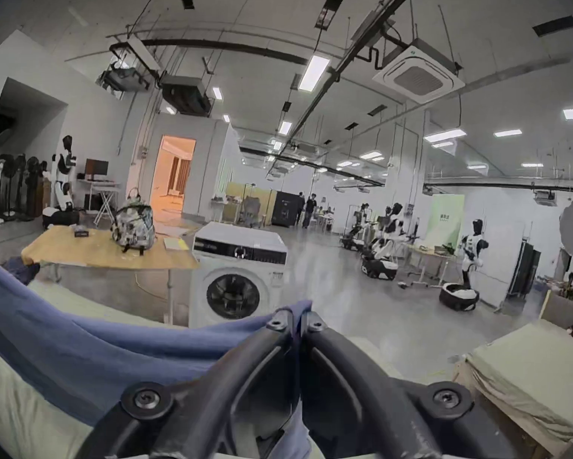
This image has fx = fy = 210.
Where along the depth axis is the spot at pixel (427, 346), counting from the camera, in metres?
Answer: The camera is separated from the spot at pixel (427, 346) by 1.738 m.
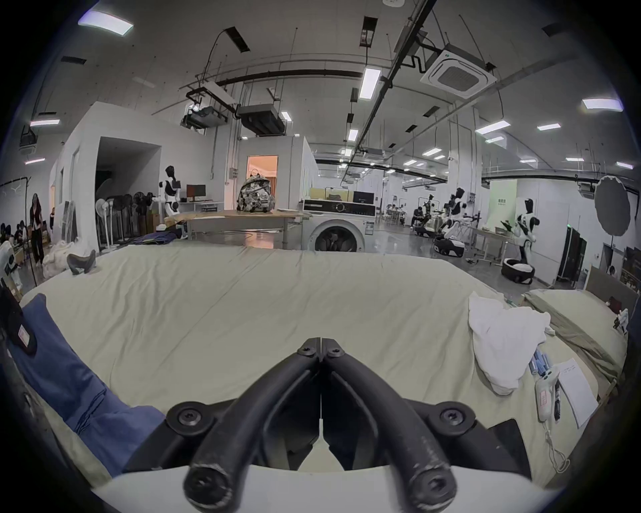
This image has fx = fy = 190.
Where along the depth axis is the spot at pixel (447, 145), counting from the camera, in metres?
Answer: The camera is separated from the spot at pixel (447, 145) by 5.363 m.
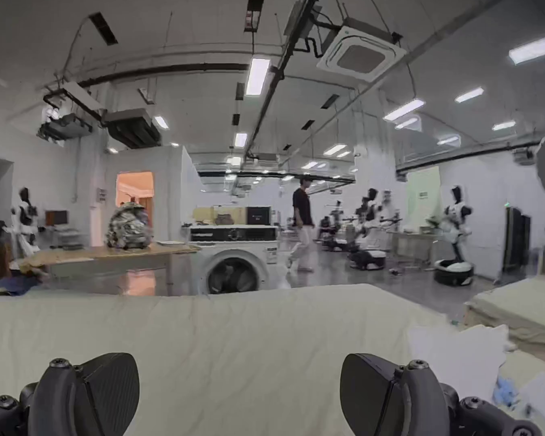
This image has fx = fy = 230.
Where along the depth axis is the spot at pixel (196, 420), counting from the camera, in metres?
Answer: The camera is separated from the spot at pixel (196, 420) by 0.253 m.
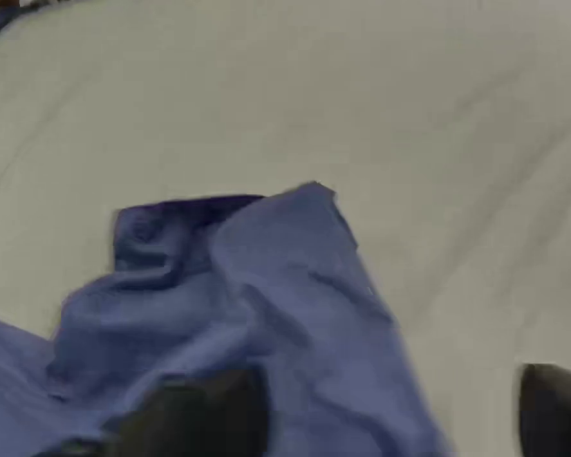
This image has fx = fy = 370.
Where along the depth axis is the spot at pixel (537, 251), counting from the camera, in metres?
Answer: The camera is separated from the spot at pixel (537, 251) by 0.184 m.
